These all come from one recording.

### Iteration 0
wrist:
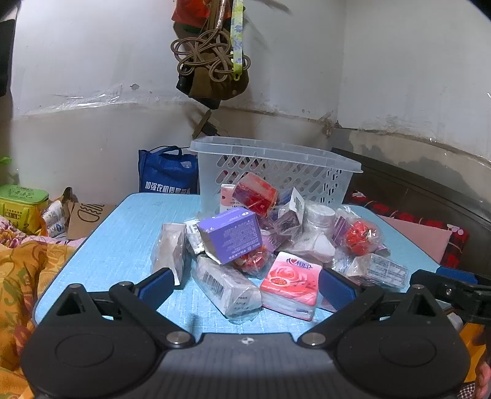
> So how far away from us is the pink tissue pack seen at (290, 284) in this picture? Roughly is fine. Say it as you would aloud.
twenty-one centimetres
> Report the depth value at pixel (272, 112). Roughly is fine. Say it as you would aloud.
one hundred eleven centimetres
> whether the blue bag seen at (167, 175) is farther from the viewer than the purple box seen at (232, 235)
yes
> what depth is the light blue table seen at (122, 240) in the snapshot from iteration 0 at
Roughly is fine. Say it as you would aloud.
thirty centimetres
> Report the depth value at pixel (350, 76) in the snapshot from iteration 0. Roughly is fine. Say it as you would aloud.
one hundred fourteen centimetres

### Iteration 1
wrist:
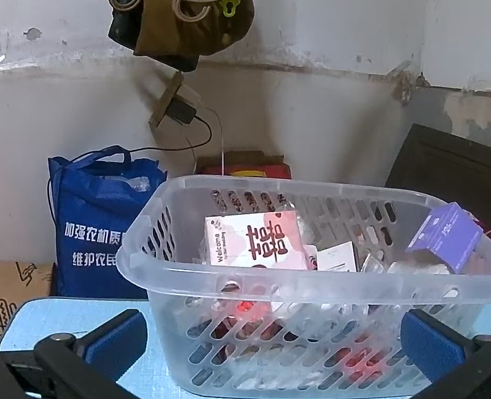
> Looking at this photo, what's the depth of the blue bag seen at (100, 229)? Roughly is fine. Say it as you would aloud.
seventy-nine centimetres
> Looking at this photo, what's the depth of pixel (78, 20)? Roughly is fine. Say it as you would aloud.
seventy-five centimetres
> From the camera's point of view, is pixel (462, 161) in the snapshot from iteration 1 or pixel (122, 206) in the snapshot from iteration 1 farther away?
pixel (462, 161) in the snapshot from iteration 1
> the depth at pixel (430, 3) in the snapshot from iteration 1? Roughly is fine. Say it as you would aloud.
one hundred fourteen centimetres
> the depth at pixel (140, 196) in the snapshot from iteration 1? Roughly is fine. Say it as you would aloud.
eighty-one centimetres
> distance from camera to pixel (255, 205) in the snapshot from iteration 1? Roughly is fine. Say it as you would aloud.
forty centimetres
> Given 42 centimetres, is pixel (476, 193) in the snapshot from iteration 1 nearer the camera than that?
no
